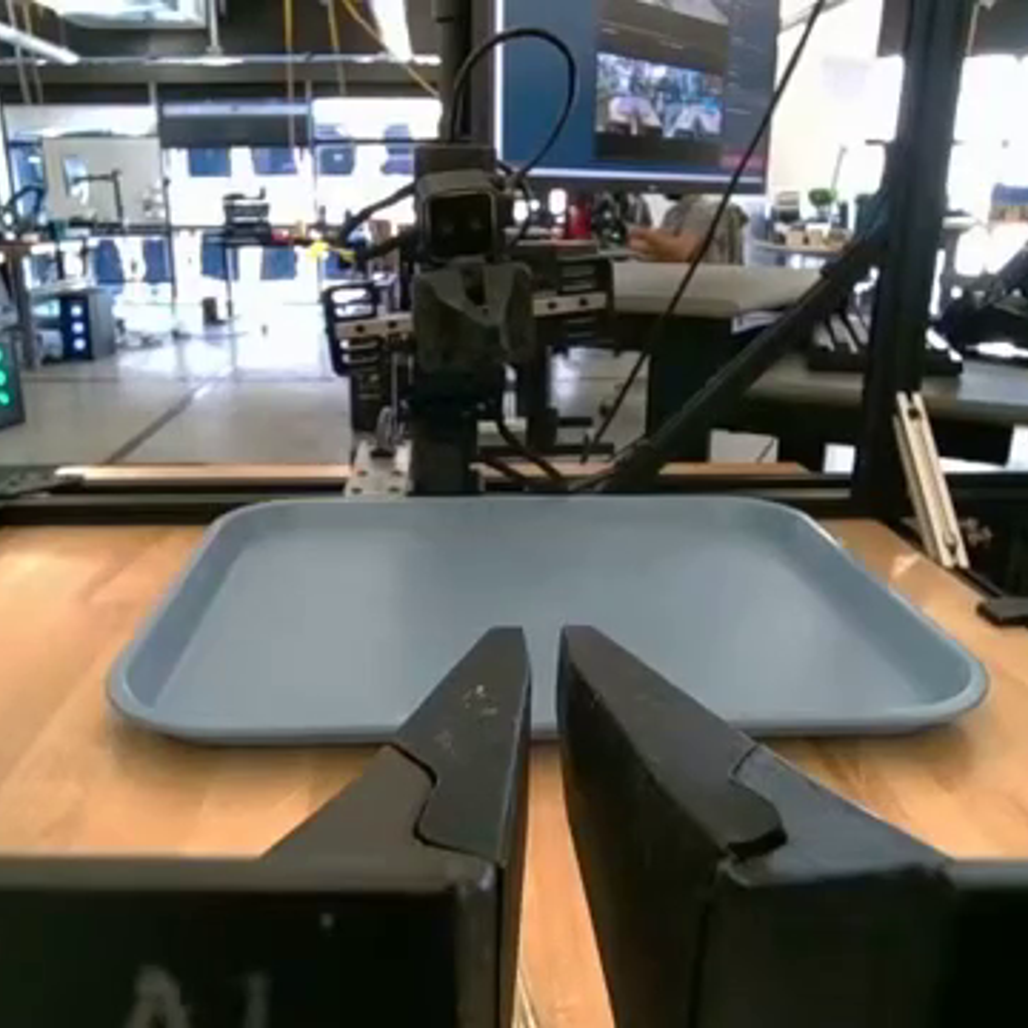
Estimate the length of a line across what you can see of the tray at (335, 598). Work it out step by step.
True size: about 44.0 cm
Edges: (145, 625), (919, 611)
Apparent size = sqrt((919 - 145)^2 + (625 - 611)^2) = 774 px
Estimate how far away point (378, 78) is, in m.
5.196
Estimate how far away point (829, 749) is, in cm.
43.9
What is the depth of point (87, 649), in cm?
54.4
